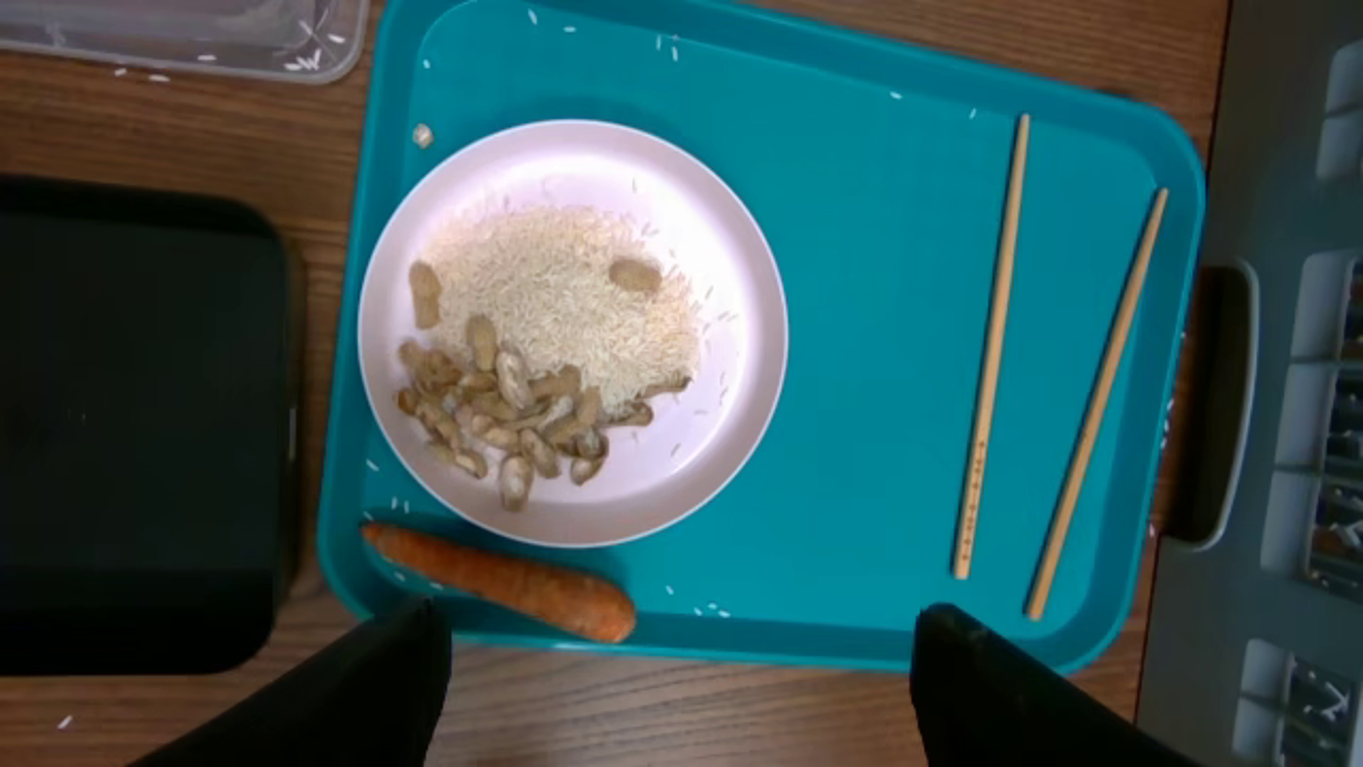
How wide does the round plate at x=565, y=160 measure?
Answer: About 18.7 centimeters.
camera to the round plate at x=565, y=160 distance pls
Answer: About 30.4 centimeters.
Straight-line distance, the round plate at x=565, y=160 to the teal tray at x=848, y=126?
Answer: About 13.9 centimeters.
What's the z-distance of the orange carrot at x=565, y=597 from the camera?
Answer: About 30.4 centimeters.
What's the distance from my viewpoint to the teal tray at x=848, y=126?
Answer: About 33.6 centimeters.
